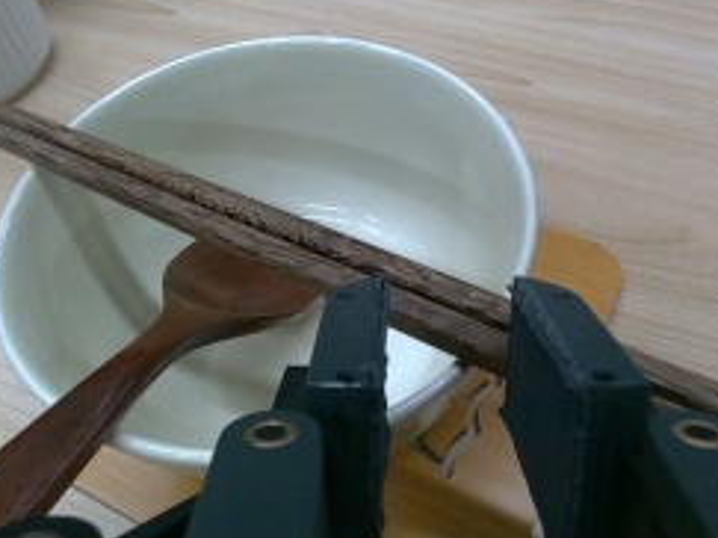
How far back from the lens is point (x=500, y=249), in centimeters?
around 15.2 cm

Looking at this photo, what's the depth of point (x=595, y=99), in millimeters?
around 256 mm

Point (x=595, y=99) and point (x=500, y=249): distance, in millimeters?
around 137 mm

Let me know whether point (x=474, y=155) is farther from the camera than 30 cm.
no

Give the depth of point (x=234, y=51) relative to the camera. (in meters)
around 0.180 m

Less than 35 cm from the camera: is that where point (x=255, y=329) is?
yes

